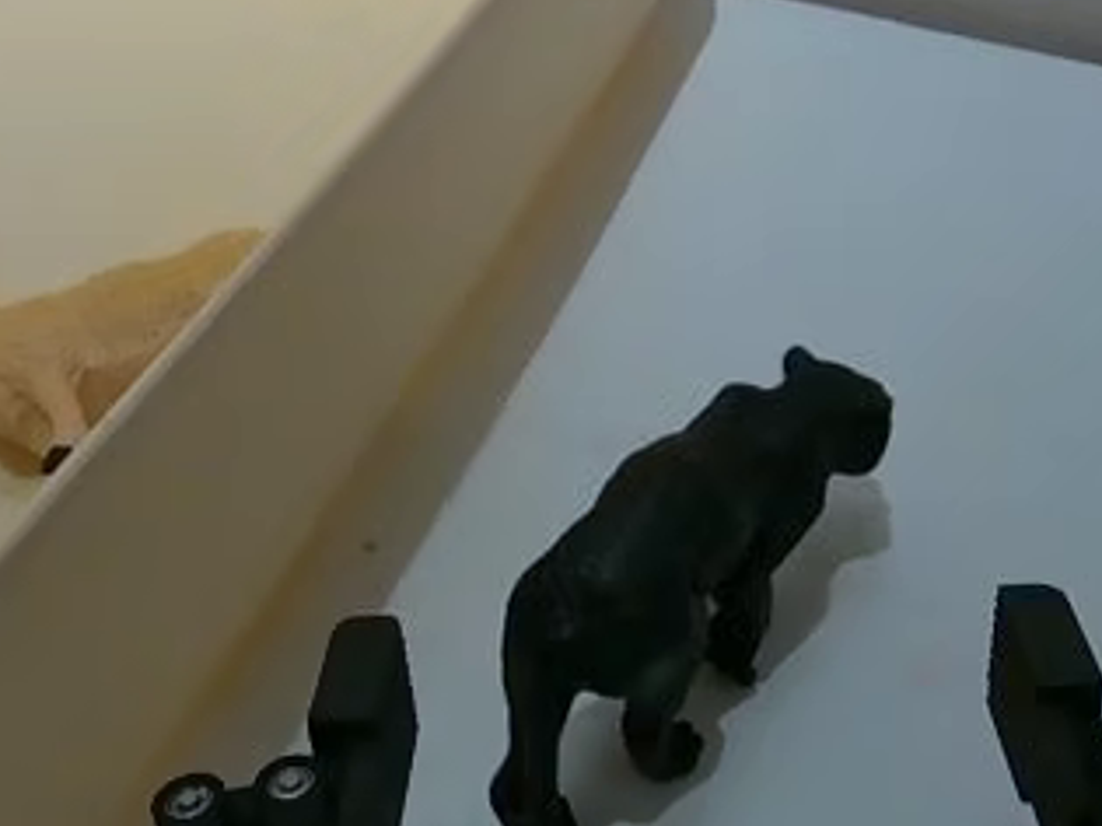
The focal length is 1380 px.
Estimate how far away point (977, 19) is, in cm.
40.4
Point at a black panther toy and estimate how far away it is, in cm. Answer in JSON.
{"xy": [673, 565], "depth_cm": 19.2}
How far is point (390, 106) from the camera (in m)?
0.209
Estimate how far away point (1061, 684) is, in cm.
16.2
